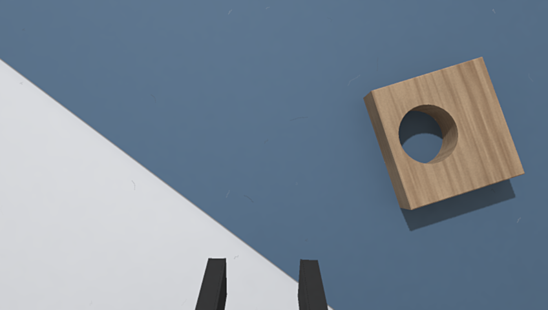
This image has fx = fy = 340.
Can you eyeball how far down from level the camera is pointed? Roughly 86°.
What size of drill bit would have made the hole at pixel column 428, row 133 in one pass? Roughly 0.029 m.
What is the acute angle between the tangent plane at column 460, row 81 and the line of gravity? Roughly 90°.
